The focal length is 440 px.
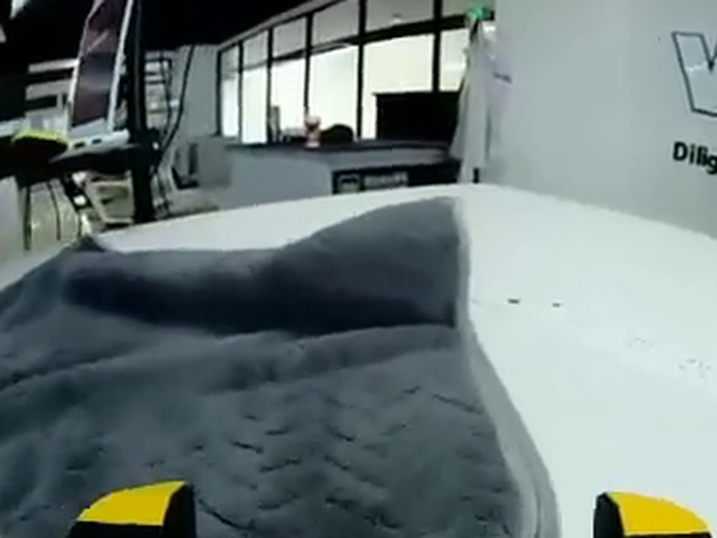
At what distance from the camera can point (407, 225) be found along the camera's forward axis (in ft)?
0.79

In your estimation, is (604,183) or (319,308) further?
(604,183)

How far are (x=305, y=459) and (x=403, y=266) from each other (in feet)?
0.40

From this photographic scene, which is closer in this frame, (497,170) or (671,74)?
(671,74)

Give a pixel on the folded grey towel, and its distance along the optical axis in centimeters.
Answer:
(254,402), 18.4 centimeters

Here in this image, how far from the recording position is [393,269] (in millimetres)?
241

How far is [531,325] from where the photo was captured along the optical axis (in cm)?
28.4

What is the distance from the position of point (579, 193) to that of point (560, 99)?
574 millimetres

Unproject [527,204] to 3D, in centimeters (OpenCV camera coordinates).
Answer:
(30.9, -12.3, 77.0)

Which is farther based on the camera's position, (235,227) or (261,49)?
(261,49)

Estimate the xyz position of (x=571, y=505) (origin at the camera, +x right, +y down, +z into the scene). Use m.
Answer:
(0.078, 0.087, 0.133)

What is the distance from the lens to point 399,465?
0.14m

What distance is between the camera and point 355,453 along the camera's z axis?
6.01 inches

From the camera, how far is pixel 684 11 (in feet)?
5.29

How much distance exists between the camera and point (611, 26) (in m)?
1.94

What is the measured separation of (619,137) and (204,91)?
483.9cm

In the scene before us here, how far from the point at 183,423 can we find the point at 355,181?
7.233 ft

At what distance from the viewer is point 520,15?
2.26 metres
